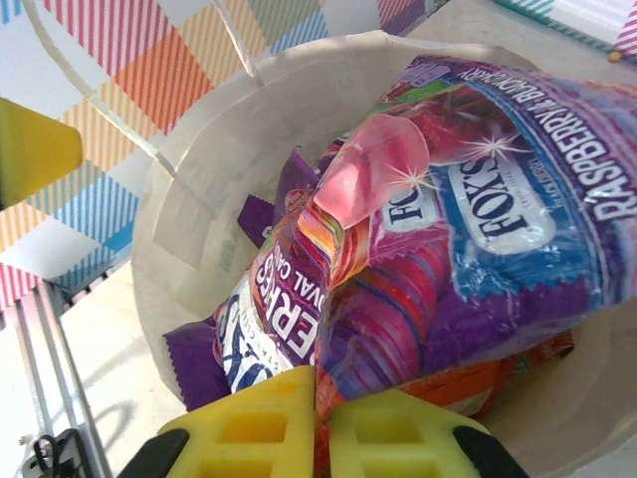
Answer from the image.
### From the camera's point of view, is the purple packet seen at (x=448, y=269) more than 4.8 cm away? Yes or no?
Yes

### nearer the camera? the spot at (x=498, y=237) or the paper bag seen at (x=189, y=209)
The spot at (x=498, y=237)

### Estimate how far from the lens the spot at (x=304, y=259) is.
11 cm

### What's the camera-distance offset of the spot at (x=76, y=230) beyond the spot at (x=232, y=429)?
45 cm

